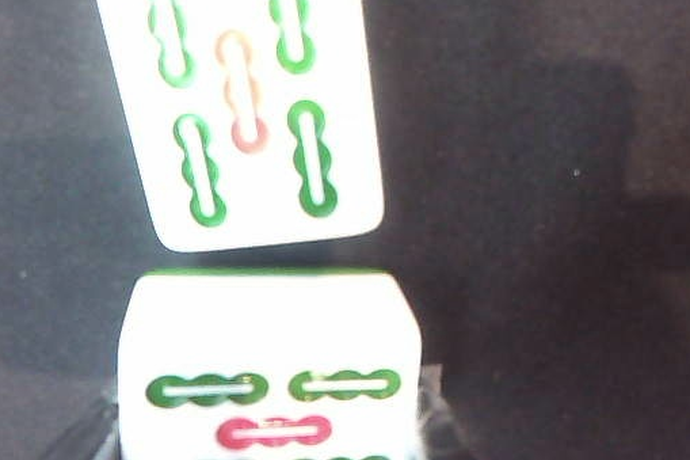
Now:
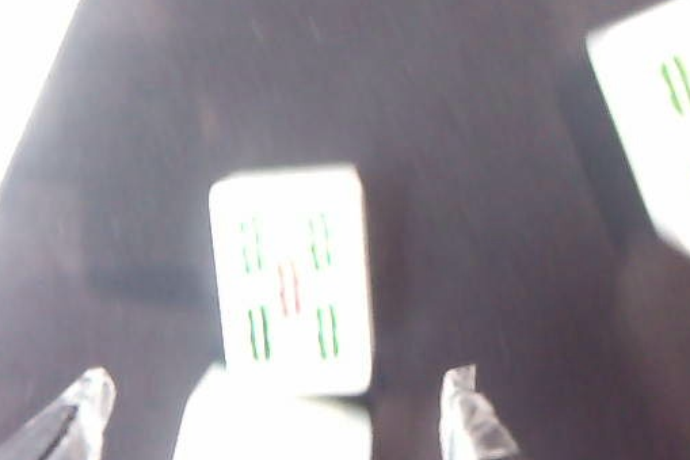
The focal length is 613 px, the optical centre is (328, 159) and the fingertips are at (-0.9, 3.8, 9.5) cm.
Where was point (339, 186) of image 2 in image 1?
out of view
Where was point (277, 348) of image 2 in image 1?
[235, 204]
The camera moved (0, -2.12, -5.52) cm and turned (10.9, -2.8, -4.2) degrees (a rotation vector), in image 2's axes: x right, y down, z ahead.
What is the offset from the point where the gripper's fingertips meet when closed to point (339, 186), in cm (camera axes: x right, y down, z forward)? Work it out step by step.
Same point in image 1: out of view, so can't triangulate
Estimated depth ≈ 14.0 cm
Right of the camera = (x - centre x) × depth / focal length = (339 - 328) × 14.0 / 613 = 0.3 cm
Down from the camera = (y - centre y) × depth / focal length = (186 - 159) × 14.0 / 613 = 0.6 cm
Offset = (right, down, depth) - fingertips = (0.3, 0.6, 14.0) - (-0.9, 3.8, 9.5) = (1.2, -3.2, 4.5) cm
Would closing now pinch that exact spot? no
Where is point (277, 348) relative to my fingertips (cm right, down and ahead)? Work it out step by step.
Same point in image 1: (235, 204)
Lens distortion: small
Corrected for the turn = (235, 204) rotated by (-10.9, 2.8, 4.2) degrees = (256, 317)
Parallax in y = 317 - 348 = -31 px
Pixels from centre = 317 - 159 = 158 px
Depth = (focal length × move down - pixels from centre × move ahead) / parallax = (613 × (-2.12) - 158 × (-5.52)) / (-31) = (-1299.56 - (-872.16)) / (-31) = -427.4 / (-31) = 13.8 cm
Right of the camera = (x - centre x) × depth / focal length = (277 - 328) × 13.8 / 613 = -1.1 cm
Down from the camera = (y - centre y) × depth / focal length = (348 - 159) × 13.8 / 613 = 4.3 cm
Offset = (right, down, depth) - fingertips = (-1.1, 4.3, 13.8) - (-0.9, 3.8, 9.5) = (-0.2, 0.5, 4.3) cm
Would closing now pinch that exact spot? no
